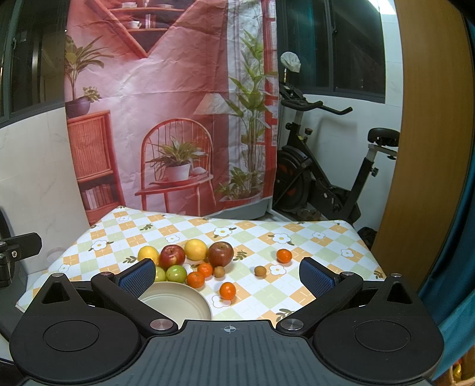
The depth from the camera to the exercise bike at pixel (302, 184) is 149 cm.
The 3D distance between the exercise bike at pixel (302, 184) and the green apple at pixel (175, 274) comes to 125 cm.
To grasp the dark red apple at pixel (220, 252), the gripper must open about 6 cm.
